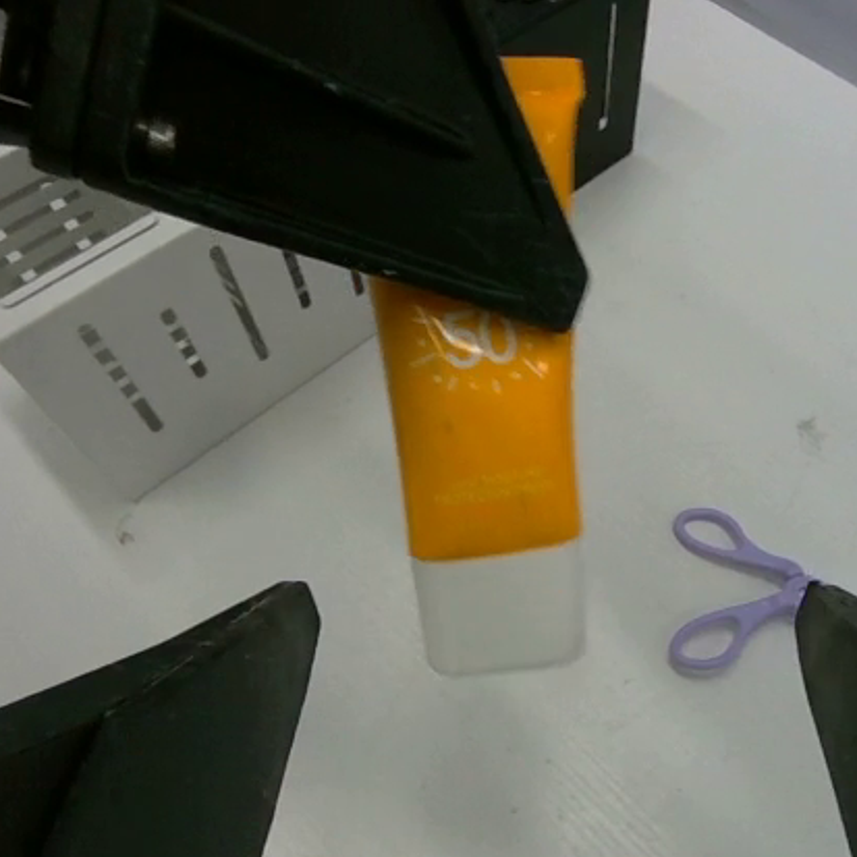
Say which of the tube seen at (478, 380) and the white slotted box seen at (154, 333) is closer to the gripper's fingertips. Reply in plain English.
Given the tube seen at (478, 380) and the white slotted box seen at (154, 333), the closer one to the gripper is the tube.

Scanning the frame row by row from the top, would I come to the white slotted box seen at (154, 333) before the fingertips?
Yes.

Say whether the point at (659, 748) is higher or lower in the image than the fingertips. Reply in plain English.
The point at (659, 748) is lower in the image.

